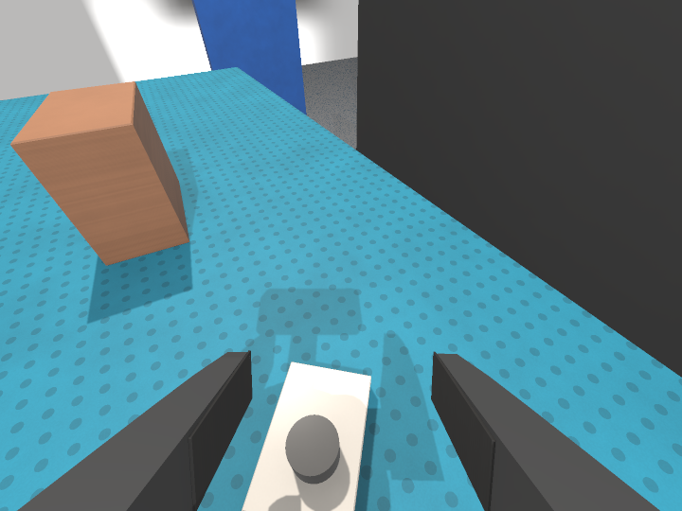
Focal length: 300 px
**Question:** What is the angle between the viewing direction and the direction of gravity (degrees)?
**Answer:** 46°

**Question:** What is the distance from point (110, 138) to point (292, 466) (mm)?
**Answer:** 202mm

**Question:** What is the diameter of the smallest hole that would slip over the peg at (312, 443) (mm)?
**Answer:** 21mm

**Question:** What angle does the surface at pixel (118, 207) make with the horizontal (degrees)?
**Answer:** 90°

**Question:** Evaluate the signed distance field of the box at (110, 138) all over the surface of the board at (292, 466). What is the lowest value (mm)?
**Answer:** 146mm

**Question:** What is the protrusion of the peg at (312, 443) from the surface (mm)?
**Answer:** 14mm

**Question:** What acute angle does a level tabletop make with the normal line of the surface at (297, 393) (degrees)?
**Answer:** 90°

